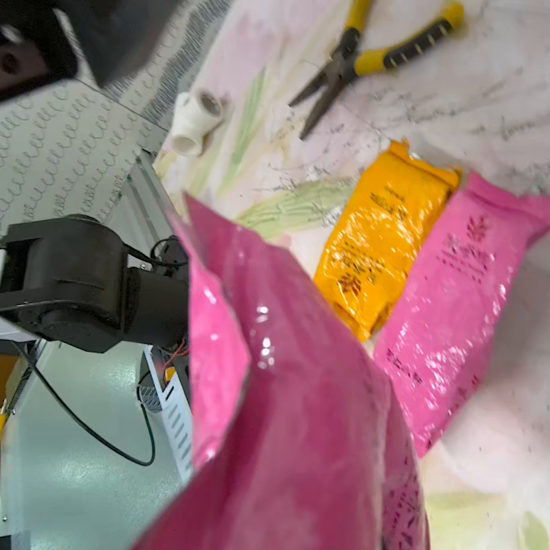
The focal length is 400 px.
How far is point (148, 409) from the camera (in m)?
0.409
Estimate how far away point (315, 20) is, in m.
0.377
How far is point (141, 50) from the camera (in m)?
0.114
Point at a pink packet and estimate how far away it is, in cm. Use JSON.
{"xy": [437, 336], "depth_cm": 19.5}
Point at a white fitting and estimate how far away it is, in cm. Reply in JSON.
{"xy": [196, 107], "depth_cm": 42.6}
